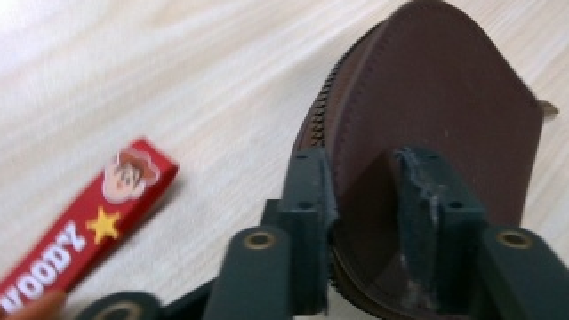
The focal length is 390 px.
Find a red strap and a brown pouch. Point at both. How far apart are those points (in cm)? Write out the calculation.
Red strap: pixel (104, 216), depth ≈ 12.1 cm
Brown pouch: pixel (425, 89), depth ≈ 14.0 cm
Offset across the image ≈ 11.4 cm
Depth offset = 14.0 - 12.1 = 1.9 cm
Straight-line distance = √(offset across the image² + depth offset²) = √(11.4² + 1.9²) = 11.6 cm
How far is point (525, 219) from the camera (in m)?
0.161
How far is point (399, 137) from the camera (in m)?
0.123
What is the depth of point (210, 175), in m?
0.144
